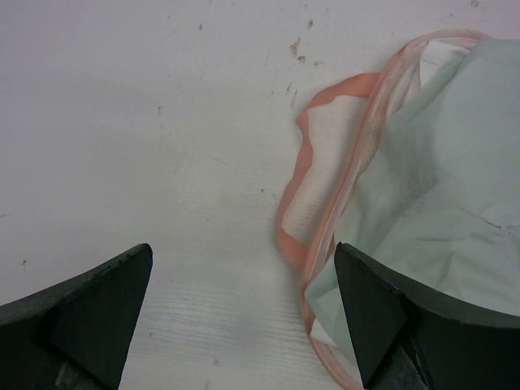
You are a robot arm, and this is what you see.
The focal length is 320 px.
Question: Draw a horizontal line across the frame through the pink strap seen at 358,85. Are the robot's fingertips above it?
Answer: No

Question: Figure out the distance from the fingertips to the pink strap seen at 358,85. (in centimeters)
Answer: 21.9 cm

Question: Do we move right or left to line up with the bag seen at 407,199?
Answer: Right

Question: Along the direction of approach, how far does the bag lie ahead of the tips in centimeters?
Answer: 7.8 cm

